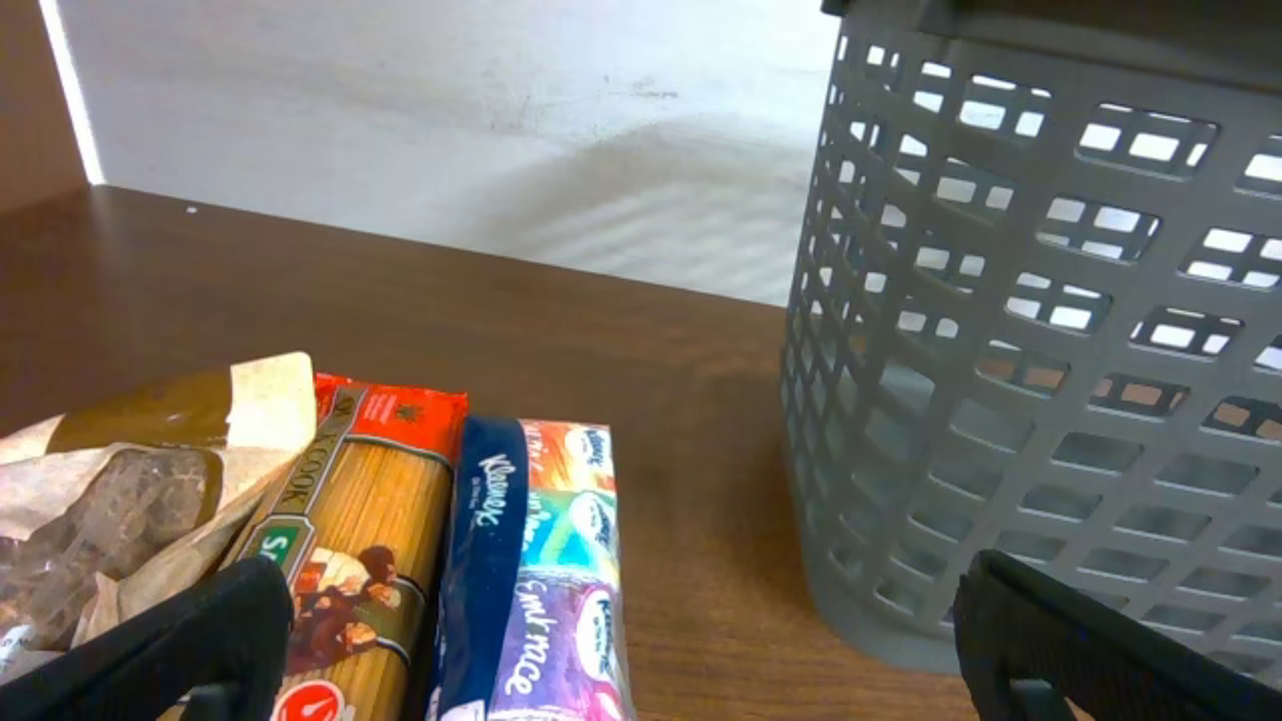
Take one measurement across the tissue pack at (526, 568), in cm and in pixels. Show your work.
Actual size ≈ 6.3 cm
Opposite edges: (445, 568), (617, 568)
Size in pixels = 617 − 445 = 172 px
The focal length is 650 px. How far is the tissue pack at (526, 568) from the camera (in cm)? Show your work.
Depth = focal length × actual size / size in pixels = 650 × 6.3 / 172 = 23.8 cm
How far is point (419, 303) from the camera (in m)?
0.524
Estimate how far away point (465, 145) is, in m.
0.586
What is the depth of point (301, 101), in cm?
57.5
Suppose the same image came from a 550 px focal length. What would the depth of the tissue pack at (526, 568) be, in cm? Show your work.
Depth = focal length × actual size / size in pixels = 550 × 6.3 / 172 = 20.1 cm
